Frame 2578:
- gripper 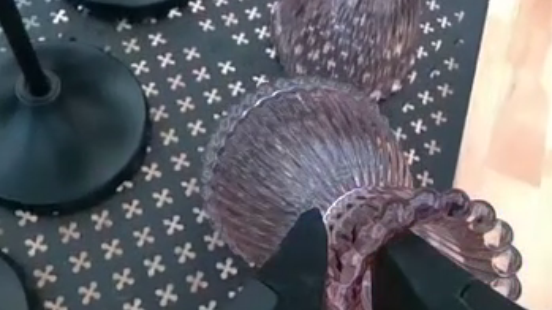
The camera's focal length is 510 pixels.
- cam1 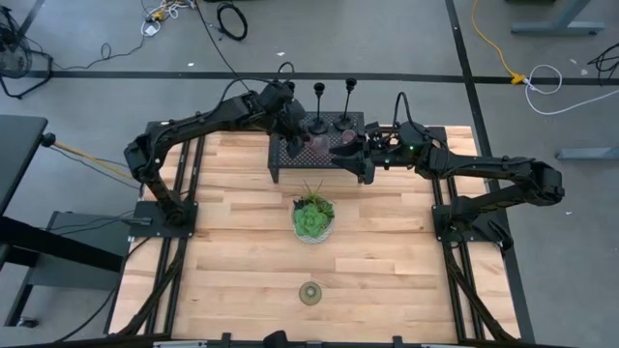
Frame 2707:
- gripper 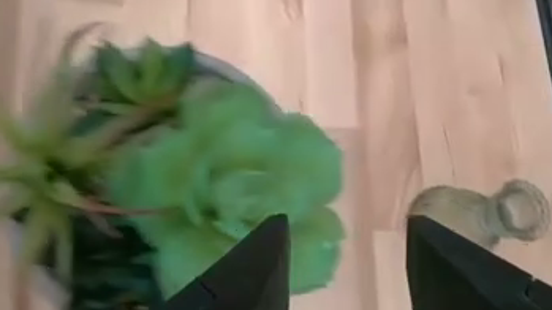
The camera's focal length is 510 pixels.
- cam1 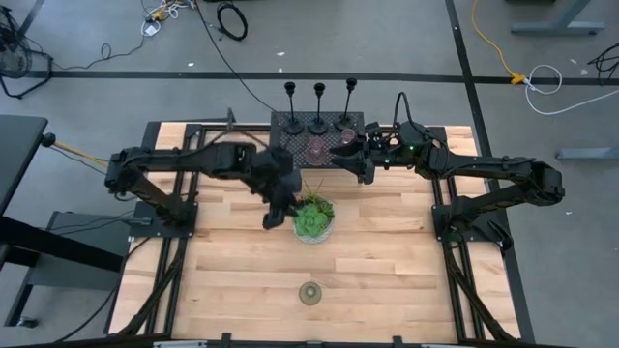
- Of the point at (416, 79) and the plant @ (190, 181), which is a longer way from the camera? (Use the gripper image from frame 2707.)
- The point at (416, 79).
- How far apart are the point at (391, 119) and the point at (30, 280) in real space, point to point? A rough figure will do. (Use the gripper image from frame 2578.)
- 6 inches.
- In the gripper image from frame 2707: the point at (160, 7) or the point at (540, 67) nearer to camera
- The point at (160, 7).
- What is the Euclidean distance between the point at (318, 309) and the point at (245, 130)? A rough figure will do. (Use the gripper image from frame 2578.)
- 3 inches.
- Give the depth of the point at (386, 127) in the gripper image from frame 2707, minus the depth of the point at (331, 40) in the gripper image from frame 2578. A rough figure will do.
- 8 inches.
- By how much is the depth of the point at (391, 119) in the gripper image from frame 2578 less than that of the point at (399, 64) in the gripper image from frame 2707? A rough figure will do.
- 8 inches.
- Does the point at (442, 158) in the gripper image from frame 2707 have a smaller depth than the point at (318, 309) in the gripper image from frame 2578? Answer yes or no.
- No.
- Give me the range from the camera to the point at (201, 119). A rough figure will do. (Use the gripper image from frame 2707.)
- 8 inches.
